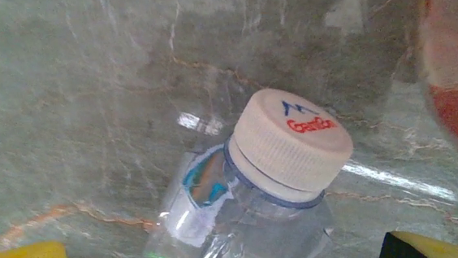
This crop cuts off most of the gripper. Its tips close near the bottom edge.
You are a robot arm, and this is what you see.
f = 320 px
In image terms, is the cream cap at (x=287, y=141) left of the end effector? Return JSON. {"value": false}
